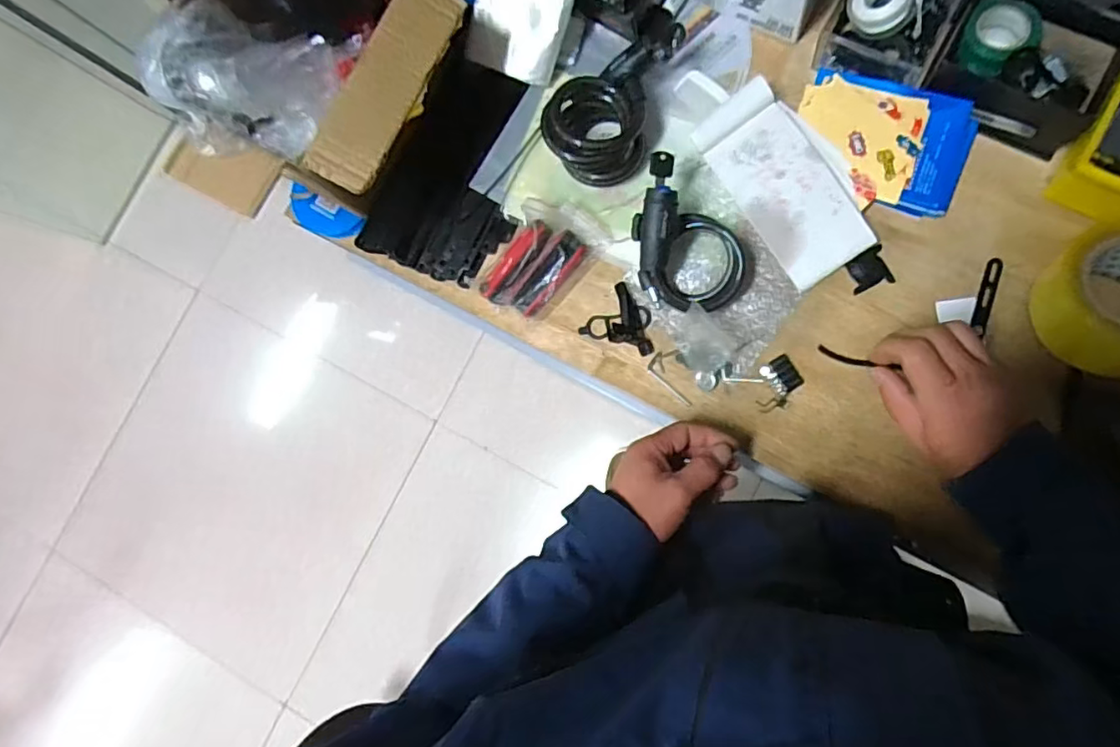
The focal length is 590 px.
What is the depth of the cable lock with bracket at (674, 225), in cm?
54.5
